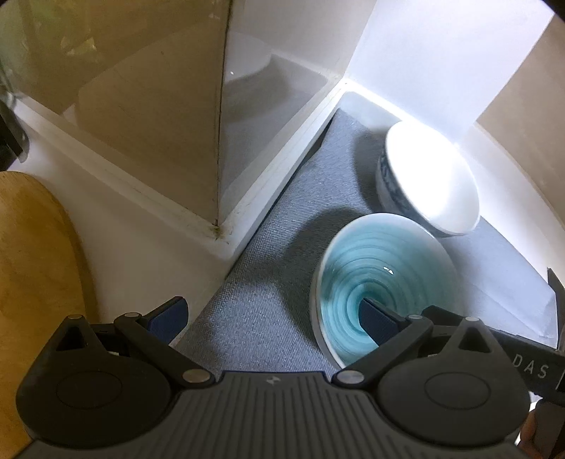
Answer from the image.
Prompt: What's the camera's distance to point (68,376)? Report lengths in mm. Format: JSON
Response: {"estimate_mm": 47}

Prompt: which one is more distant point (277,246) or point (474,336)
Format: JSON
Response: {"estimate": "point (277,246)"}

Prompt: So is point (297,233) further from the camera than 300mm, would you say? Format: JSON
Response: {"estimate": false}

Prompt: How far is point (199,263) from point (474,336)? Report lengths in mm. Format: JSON
Response: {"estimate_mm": 160}

Prompt: Give me the range from the camera to point (199,263). Report lengths in mm. Format: JSON
Response: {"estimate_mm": 171}

Prompt: What is the direct line distance between point (354,197) and point (416,92)? Report lengths in mm. Format: JSON
Response: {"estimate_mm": 139}

Prompt: Say the depth of point (416,92). Report lengths in mm. Format: JSON
Response: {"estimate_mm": 209}

